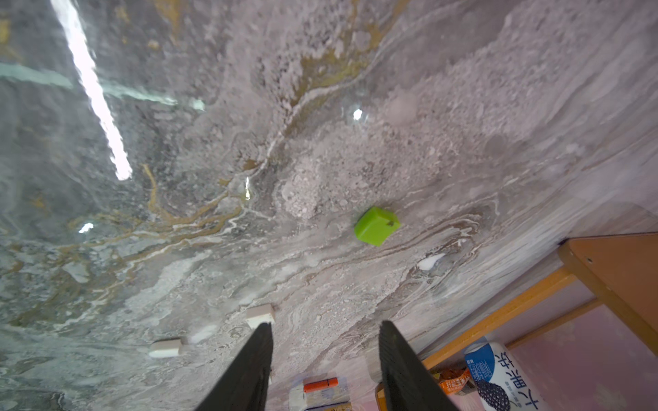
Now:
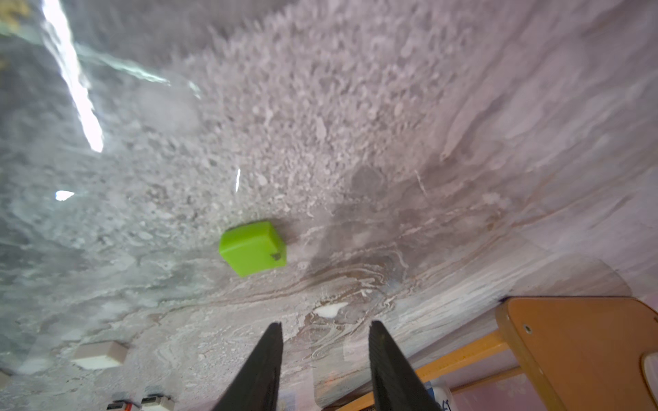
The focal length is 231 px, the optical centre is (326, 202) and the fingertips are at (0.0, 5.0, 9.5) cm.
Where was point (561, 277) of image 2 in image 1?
[612, 215]
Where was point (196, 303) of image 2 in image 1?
[342, 261]
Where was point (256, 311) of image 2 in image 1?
[378, 267]
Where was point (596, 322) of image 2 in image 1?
[645, 252]
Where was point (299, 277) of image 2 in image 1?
[421, 231]
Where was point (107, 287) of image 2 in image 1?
[294, 250]
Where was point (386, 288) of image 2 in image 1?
[477, 237]
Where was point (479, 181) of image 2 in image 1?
[567, 135]
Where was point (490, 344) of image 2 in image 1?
[557, 279]
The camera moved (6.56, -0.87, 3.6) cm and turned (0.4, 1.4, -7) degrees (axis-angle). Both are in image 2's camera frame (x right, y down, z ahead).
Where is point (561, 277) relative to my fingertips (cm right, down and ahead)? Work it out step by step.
Same point in image 1: (612, 215)
Lens distortion: small
Without the rotation = (612, 215) rotated by (-0.4, -1.4, 7) degrees = (595, 250)
Parallax in x = 595 − 561 = 34 px
Pixels from centre = 595 − 326 = 269 px
Depth = (focal length × move right − pixels from centre × move ahead) ÷ parallax = (231 × 6.56 − 269 × 3.6) ÷ 34 = (1515.36 − 968.4) ÷ 34 = 546.96 ÷ 34 = 16.1 cm
Right of the camera ≈ 16.4 cm
Down from the camera ≈ 5.0 cm
From the fingertips = (right, down, depth) − fingertips = (16.4, 5.0, 16.1) − (0.0, 5.0, 9.5) = (16.4, 0.0, 6.6) cm
If I closed now, would that point be between the fingertips? no
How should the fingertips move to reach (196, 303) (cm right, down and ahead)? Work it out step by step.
Same point in image 1: (342, 261)
Lens distortion: small
Without the rotation = (342, 261) rotated by (-0.4, -1.4, 7) degrees = (329, 264)
Parallax in x = 329 − 196 = 133 px
Pixels from centre = 329 − 326 = 3 px
Depth = (focal length × move right − pixels from centre × move ahead) ÷ parallax = (231 × 6.56 − 3 × 3.6) ÷ 133 = (1515.36 − 10.8) ÷ 133 = 1504.56 ÷ 133 = 11.3 cm
Right of the camera ≈ -6.3 cm
Down from the camera ≈ 4.7 cm
From the fingertips = (right, down, depth) − fingertips = (-6.3, 4.7, 11.3) − (0.0, 5.0, 9.5) = (-6.3, -0.3, 1.8) cm
If I closed now, would that point be between the fingertips? no
